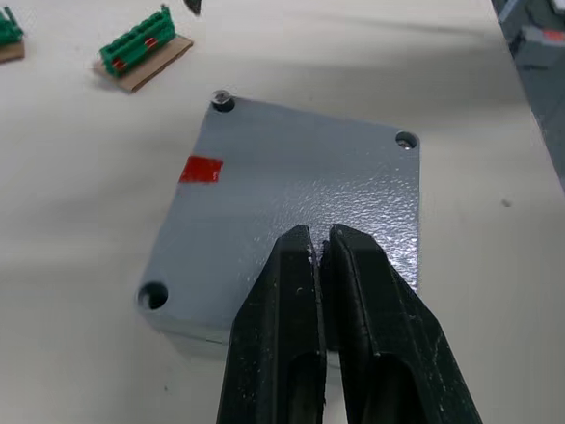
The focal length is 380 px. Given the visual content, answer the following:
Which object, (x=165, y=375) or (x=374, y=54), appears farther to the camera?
(x=374, y=54)

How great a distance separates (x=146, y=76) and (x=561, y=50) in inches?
55.39

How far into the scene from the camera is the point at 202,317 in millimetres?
95

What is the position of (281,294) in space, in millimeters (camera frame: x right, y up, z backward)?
(0, -15, -69)

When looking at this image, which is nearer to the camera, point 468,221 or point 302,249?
point 302,249

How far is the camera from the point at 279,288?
0.071 meters

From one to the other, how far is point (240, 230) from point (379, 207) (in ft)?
0.136

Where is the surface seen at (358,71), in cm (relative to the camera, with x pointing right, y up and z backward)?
(4.5, 8.3, -22.3)

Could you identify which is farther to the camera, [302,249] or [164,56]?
[164,56]

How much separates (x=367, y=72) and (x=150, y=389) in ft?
0.644

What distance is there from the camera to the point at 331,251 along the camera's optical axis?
0.099 meters

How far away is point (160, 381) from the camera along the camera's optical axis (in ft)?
0.430

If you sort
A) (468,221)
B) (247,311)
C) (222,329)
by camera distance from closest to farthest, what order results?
(247,311) → (222,329) → (468,221)

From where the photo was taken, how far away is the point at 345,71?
222mm

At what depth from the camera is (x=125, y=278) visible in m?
0.148

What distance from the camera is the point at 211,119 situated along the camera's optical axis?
0.424ft

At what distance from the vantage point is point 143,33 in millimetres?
197

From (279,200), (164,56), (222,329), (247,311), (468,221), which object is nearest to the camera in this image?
(247,311)

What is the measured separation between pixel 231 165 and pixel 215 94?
30mm

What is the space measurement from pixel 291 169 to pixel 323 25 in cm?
16.5

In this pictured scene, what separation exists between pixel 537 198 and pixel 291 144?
14.2cm

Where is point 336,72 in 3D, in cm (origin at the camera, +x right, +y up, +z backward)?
(3.2, 8.2, -22.1)

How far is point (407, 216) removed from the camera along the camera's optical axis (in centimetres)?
11.2
